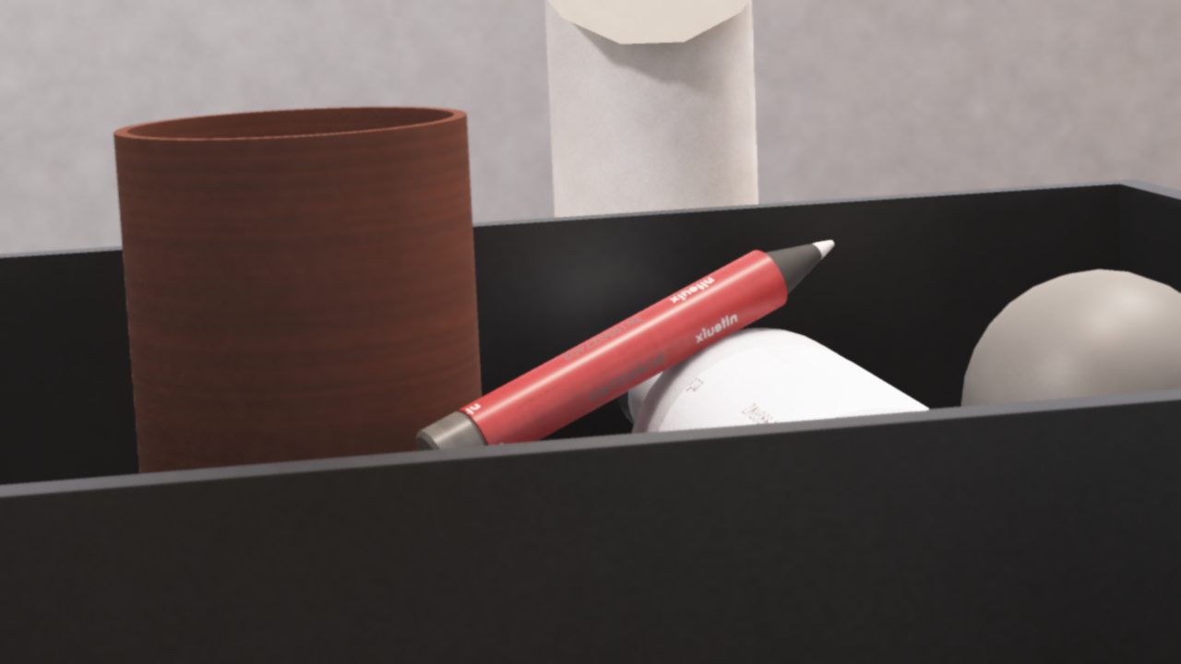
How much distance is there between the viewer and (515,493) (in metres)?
0.389

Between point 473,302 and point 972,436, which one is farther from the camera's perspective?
point 473,302

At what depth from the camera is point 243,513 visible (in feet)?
1.252

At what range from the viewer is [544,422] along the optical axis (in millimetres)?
535

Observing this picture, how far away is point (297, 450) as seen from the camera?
540mm

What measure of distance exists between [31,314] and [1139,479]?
351 millimetres

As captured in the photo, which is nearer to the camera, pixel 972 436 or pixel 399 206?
pixel 972 436

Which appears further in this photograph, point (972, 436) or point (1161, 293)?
point (1161, 293)

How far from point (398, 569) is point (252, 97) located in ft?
10.960

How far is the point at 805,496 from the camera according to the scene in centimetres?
39.8

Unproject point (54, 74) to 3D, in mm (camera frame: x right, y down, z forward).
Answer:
(-794, -382, 3603)

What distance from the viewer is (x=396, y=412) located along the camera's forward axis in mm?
546

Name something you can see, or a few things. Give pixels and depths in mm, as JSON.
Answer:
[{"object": "marker", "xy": [627, 352], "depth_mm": 543}]

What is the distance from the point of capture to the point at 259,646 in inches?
15.18

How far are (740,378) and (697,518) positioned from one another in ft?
0.419

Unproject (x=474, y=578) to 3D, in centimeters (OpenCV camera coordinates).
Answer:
(-1.9, 4.0, 39.0)

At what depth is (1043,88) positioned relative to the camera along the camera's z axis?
3.939 metres

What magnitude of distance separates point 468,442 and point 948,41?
3453mm
